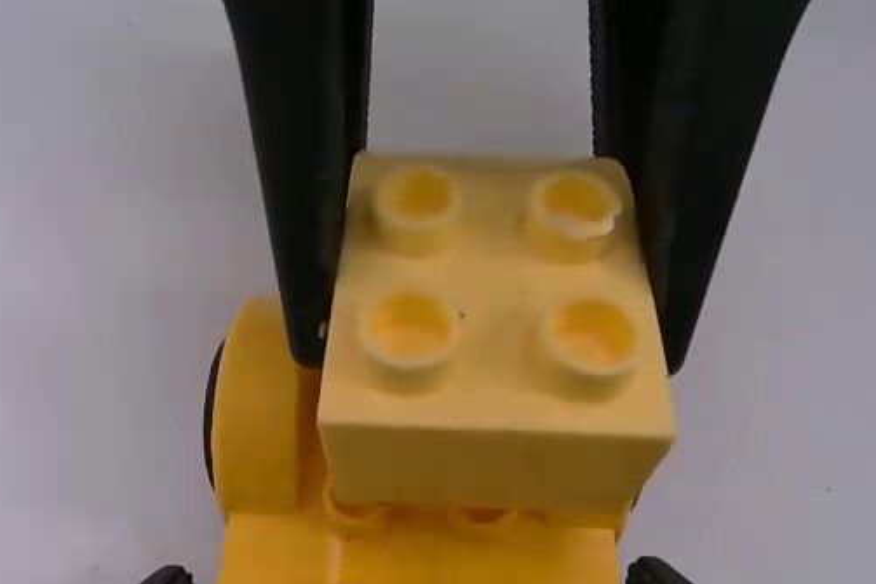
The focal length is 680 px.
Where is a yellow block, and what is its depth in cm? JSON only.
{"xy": [493, 373], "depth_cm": 6.4}
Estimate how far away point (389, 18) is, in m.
0.194
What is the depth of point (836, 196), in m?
0.163
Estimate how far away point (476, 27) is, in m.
0.194
